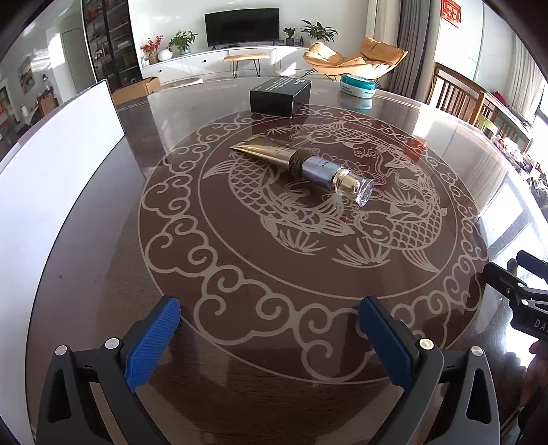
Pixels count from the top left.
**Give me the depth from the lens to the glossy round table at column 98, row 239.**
14.5 centimetres

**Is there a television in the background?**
Yes, there is a television in the background.

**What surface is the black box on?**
A dark brown patterned table

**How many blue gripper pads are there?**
Two

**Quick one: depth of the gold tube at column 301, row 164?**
16.7 centimetres

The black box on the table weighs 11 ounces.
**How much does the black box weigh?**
11 ounces

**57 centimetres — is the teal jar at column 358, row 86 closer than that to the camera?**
yes

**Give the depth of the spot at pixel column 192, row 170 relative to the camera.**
19.7 centimetres

